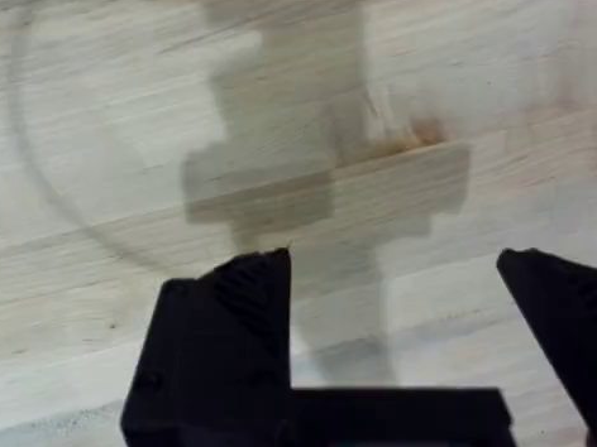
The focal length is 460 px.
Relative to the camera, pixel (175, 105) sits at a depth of 28 cm.
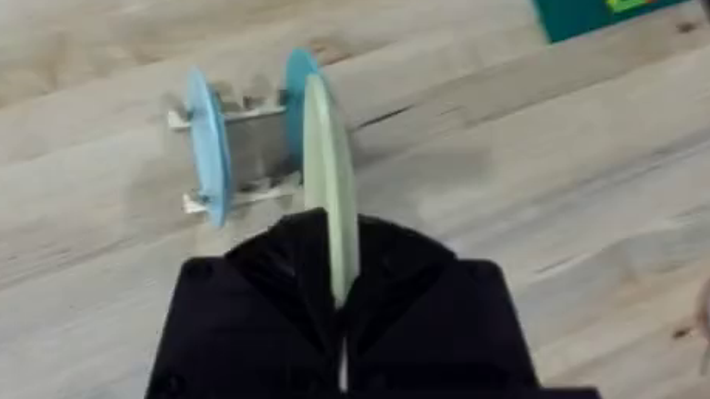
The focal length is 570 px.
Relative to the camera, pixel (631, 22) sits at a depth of 54 cm.
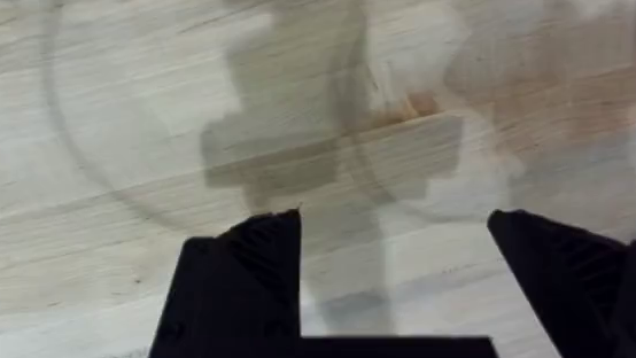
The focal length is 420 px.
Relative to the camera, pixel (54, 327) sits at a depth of 32 cm.
